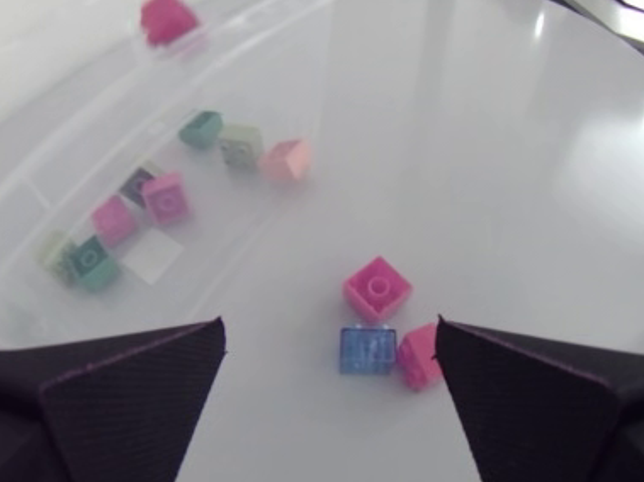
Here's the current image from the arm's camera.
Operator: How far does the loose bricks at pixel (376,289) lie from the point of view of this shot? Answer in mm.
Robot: 244 millimetres
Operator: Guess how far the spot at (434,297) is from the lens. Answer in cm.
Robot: 25.4 centimetres
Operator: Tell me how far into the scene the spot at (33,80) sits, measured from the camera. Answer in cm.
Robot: 41.7 centimetres
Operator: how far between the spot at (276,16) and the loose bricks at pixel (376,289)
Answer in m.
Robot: 0.171 metres
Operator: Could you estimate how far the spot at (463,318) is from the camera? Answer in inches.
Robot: 9.6 inches
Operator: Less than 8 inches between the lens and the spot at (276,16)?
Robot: yes
